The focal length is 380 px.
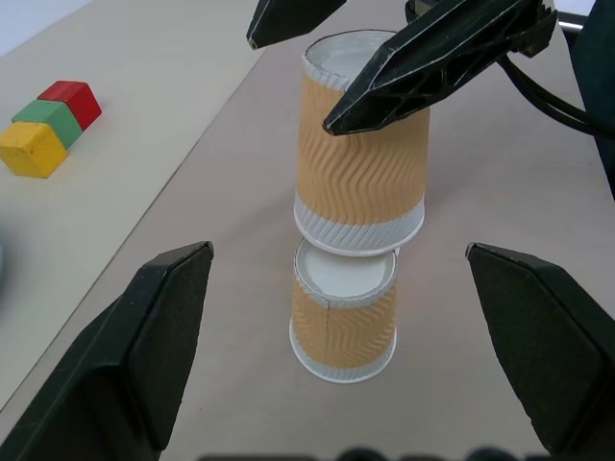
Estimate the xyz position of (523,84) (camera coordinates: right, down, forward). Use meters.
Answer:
(0.127, -0.087, 0.221)

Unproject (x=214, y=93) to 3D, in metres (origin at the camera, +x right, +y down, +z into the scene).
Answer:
(-0.114, -0.173, 0.470)

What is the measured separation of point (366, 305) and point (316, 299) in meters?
0.025

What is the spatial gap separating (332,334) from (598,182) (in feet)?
0.955

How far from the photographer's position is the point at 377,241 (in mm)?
173

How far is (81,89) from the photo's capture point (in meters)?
0.423

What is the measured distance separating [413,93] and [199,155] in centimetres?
31.8

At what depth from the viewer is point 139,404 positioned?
0.062m

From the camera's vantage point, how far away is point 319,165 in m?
0.158

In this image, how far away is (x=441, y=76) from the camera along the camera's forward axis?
112 mm

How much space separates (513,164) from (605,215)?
0.278ft

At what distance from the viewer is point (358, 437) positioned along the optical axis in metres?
0.216

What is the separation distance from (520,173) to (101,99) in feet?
1.601

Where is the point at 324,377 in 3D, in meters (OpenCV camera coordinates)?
(0.011, 0.092, 0.238)

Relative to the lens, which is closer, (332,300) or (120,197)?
(332,300)

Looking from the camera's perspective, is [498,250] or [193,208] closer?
[498,250]

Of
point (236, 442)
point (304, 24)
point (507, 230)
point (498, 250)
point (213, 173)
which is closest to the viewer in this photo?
point (498, 250)

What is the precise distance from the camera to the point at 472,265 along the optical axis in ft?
0.342

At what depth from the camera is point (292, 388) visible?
0.778 feet

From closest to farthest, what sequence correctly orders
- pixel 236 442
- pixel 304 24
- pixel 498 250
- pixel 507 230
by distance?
1. pixel 498 250
2. pixel 304 24
3. pixel 236 442
4. pixel 507 230

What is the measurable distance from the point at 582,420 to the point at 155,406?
0.073 metres

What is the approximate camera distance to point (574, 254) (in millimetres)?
284

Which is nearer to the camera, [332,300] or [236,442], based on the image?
[332,300]
